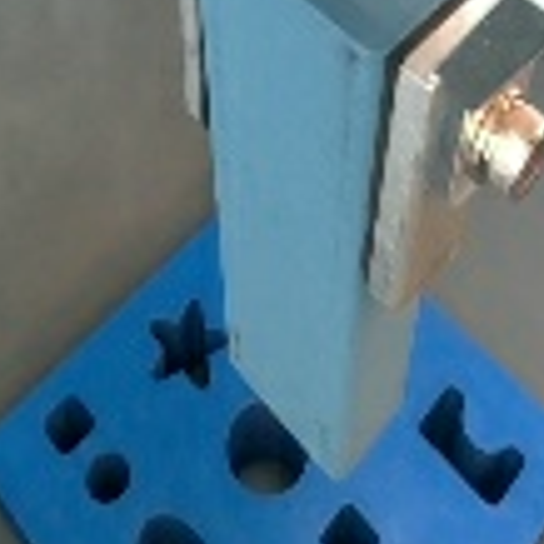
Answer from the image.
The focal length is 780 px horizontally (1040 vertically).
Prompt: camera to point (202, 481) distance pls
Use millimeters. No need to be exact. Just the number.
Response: 391

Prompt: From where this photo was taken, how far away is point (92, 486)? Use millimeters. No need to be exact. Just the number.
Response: 398

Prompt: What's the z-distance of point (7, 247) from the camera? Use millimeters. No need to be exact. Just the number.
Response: 445

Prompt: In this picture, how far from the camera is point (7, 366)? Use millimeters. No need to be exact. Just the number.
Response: 448

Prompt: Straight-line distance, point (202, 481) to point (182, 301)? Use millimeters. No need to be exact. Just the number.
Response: 87

